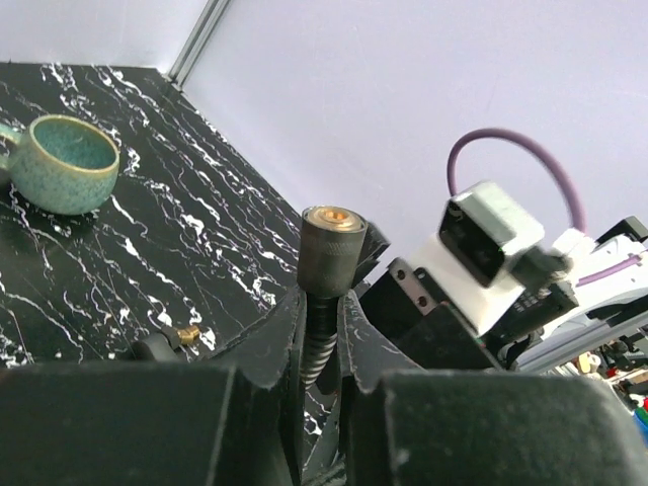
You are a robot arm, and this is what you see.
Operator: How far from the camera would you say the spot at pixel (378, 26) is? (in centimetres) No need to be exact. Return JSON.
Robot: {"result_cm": 73}
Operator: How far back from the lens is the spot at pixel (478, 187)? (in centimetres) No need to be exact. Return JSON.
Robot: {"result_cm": 20}
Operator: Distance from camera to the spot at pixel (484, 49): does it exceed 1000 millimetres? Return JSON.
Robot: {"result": false}
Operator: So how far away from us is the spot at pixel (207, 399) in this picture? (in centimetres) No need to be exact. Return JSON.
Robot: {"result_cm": 3}
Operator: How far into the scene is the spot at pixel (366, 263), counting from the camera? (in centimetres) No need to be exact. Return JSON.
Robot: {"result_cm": 22}
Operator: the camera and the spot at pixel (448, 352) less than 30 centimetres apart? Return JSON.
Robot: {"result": true}
